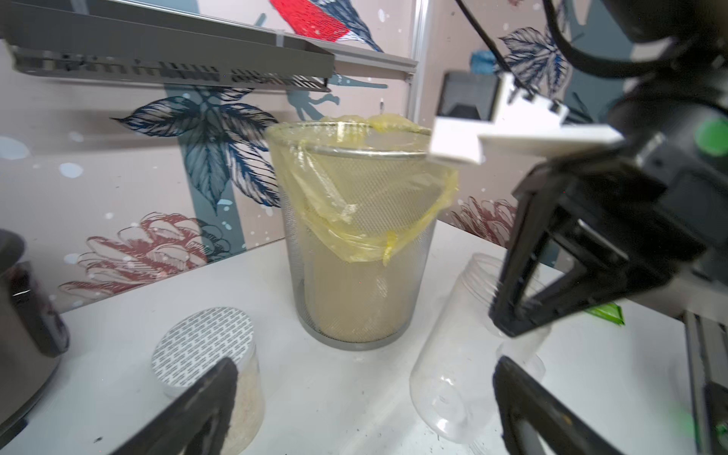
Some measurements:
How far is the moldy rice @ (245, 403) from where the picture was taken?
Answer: 0.258 m
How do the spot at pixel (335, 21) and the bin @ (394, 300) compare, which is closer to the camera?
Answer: the bin @ (394, 300)
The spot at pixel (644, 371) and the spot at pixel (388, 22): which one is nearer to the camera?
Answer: the spot at pixel (644, 371)
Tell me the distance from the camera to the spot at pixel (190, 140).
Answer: 0.501 m
